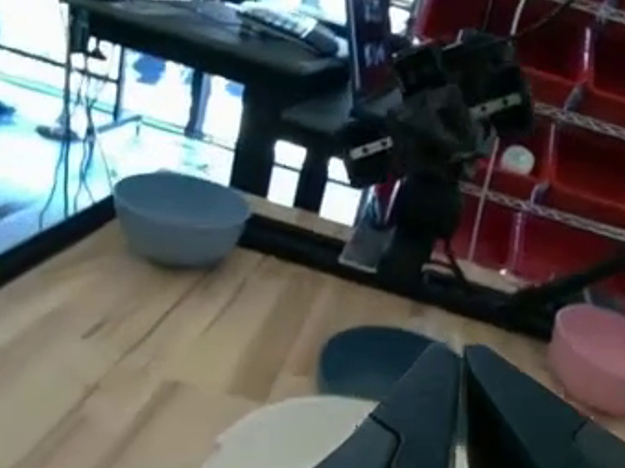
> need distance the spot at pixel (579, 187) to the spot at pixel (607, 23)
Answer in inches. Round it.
22 in
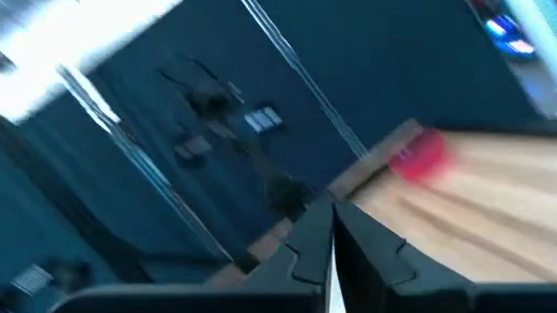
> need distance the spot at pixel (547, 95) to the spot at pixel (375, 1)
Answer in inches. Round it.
51 in
